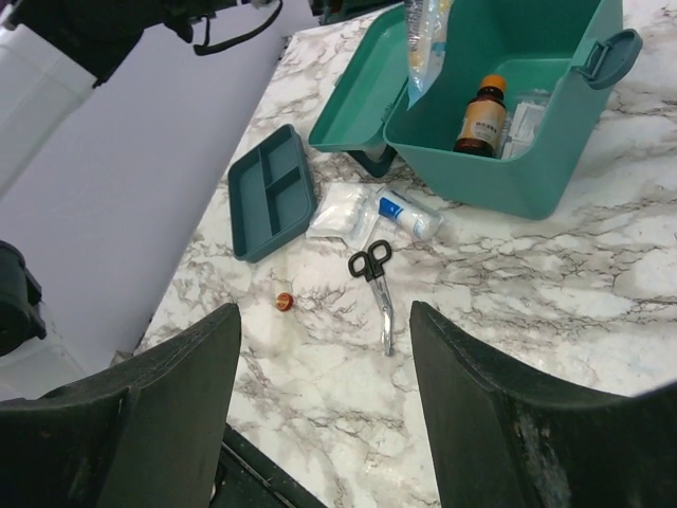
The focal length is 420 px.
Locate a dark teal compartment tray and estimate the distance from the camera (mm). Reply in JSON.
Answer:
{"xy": [272, 194], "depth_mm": 686}

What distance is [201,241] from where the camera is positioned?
0.770 metres

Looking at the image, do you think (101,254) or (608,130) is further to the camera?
(101,254)

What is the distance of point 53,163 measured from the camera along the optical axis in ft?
2.137

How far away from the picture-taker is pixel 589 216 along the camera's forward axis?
40.1cm

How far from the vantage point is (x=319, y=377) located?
1.672ft

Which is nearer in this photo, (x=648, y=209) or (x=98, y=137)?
(x=648, y=209)

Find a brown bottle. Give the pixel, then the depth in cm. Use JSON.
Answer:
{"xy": [482, 111], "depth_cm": 44.7}

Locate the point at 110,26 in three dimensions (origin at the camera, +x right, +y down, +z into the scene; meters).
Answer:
(-0.145, -0.144, 0.257)

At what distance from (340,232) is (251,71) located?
20.48 inches

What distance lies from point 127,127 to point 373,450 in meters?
0.658

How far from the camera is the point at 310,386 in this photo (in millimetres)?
513

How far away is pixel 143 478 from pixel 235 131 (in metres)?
0.873

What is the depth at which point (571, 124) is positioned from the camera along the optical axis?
36.9 centimetres

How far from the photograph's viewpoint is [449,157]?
14.73 inches

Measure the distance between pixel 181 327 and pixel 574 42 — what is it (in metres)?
0.690

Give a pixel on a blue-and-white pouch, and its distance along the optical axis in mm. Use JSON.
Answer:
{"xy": [428, 31], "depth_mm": 314}

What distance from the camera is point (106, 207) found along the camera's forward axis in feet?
2.362

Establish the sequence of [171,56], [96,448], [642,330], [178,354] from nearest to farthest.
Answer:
1. [96,448]
2. [178,354]
3. [642,330]
4. [171,56]

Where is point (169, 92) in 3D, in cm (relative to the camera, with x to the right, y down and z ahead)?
(-31.7, -30.2, 76.1)

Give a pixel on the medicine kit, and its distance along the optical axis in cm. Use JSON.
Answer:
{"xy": [508, 179], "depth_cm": 35.9}
